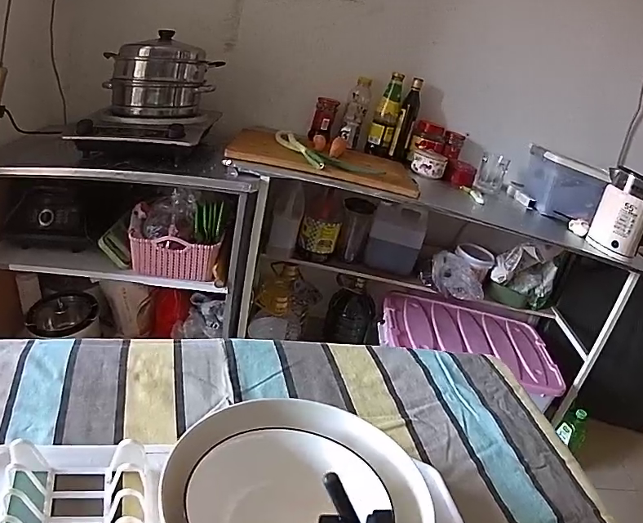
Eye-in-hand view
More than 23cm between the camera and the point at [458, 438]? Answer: yes
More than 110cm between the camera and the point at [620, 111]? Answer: yes
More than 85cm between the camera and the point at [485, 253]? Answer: yes
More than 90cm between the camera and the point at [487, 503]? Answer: no
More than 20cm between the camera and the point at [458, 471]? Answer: yes
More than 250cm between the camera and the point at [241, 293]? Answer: no
